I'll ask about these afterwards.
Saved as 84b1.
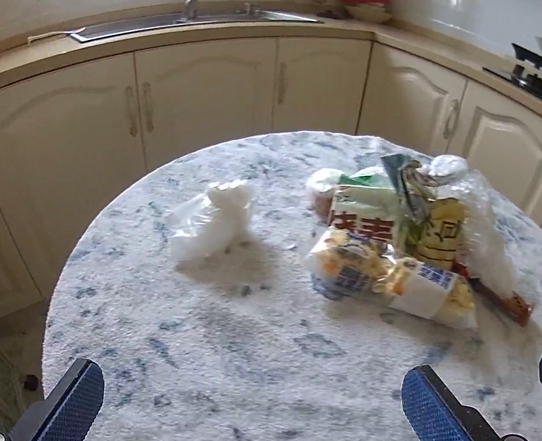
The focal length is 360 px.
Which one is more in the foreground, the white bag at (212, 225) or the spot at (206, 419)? the spot at (206, 419)
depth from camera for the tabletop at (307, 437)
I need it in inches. 8.2 inches
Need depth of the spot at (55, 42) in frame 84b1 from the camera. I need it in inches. 33.4 inches
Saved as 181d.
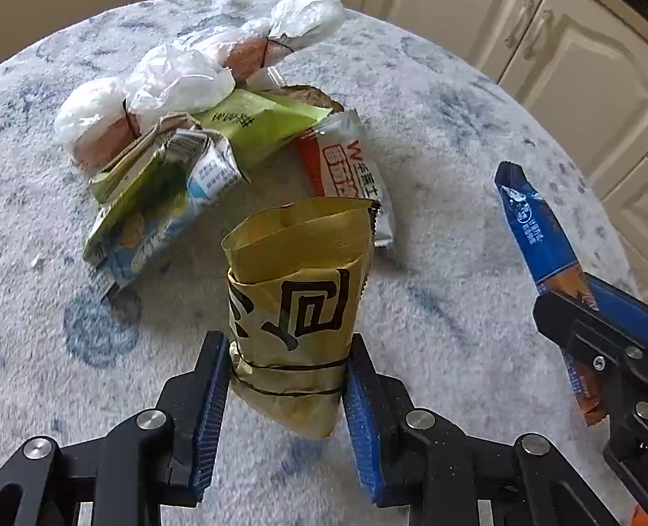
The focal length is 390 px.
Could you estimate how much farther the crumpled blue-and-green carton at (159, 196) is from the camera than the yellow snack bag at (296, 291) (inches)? 2.0 inches
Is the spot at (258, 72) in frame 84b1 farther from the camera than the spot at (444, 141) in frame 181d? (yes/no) yes
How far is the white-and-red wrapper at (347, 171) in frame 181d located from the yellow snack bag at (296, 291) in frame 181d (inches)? 4.3 inches
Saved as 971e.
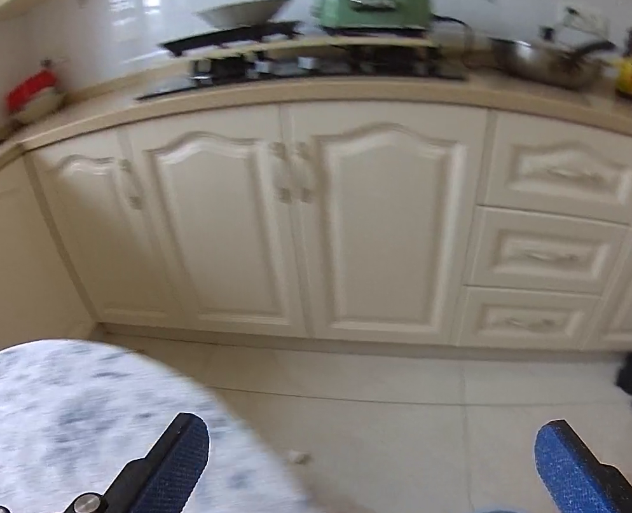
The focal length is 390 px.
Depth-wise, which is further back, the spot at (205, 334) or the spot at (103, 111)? the spot at (205, 334)
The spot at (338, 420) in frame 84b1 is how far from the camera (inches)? 8.7 inches
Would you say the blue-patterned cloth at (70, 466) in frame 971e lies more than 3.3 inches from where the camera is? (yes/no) yes
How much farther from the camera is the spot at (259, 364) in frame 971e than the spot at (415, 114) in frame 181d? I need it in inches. 34.6 inches
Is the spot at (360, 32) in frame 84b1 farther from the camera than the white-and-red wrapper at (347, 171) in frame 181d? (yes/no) yes
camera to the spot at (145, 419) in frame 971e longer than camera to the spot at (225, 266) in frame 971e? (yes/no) no
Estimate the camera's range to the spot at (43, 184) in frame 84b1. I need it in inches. 32.3 inches
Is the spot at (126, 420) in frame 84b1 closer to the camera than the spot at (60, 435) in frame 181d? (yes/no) no
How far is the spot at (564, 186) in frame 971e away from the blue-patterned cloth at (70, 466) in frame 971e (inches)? 35.6 inches
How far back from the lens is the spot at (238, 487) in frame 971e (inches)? 7.2 inches
